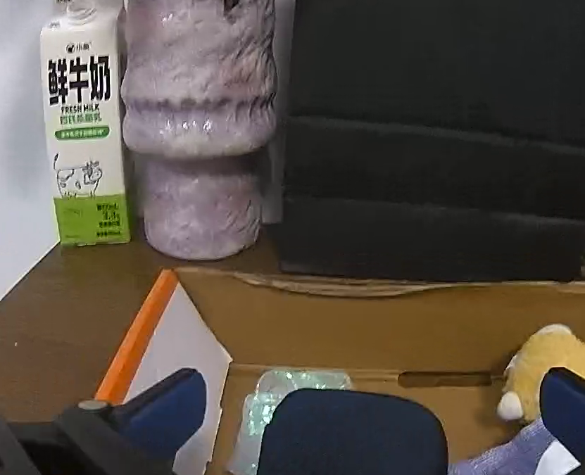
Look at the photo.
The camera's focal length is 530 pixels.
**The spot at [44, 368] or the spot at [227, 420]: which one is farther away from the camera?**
The farther one is the spot at [44, 368].

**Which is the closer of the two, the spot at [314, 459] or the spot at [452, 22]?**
The spot at [314, 459] is nearer.

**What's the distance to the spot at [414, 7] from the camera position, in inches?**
It's 13.8 in away.

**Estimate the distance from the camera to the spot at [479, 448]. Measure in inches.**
It's 9.9 in away.

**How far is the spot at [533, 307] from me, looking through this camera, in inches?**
Roughly 11.0 in from the viewpoint.

